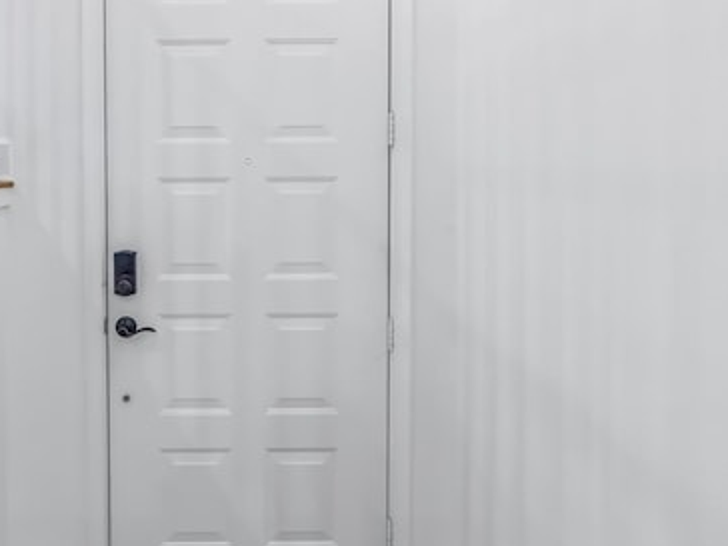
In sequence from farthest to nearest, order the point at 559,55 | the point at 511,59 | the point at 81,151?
the point at 81,151 > the point at 511,59 > the point at 559,55

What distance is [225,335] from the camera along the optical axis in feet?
8.51

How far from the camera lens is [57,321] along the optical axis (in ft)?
8.28

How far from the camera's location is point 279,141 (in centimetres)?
257

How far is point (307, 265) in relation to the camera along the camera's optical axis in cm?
261

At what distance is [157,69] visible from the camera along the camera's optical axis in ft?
8.23

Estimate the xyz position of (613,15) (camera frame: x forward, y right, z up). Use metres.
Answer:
(1.52, 0.42, 0.44)

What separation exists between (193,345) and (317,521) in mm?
668

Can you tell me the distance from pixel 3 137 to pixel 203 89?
616mm

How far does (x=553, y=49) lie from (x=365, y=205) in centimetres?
93

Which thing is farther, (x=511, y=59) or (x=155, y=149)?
(x=155, y=149)

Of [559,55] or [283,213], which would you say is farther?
[283,213]

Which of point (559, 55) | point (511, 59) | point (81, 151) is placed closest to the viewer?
point (559, 55)

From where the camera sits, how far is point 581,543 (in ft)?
5.52

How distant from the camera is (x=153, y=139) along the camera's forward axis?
252 cm

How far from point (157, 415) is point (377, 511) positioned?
0.74 meters

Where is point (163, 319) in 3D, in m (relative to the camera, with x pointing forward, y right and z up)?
(2.57, -0.61, -0.14)

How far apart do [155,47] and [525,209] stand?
1.23 m

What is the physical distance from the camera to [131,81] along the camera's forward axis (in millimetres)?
2500

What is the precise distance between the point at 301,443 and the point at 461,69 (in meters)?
1.22

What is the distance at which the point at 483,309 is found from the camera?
2.31 meters

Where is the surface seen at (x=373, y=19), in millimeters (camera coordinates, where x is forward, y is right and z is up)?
(2568, 24, 758)
